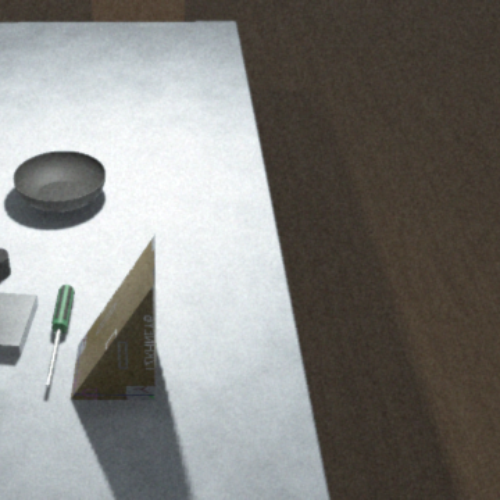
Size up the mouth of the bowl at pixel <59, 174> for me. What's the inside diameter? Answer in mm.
116

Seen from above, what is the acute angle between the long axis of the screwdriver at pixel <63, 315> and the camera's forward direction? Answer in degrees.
5

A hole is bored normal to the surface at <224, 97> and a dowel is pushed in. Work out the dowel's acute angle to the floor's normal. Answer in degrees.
0

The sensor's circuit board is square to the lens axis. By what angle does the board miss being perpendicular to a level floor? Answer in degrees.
38

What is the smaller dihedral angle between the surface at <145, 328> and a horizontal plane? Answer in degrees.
90

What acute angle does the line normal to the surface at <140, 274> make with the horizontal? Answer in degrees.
29

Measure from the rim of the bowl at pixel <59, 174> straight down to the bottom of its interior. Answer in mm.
32

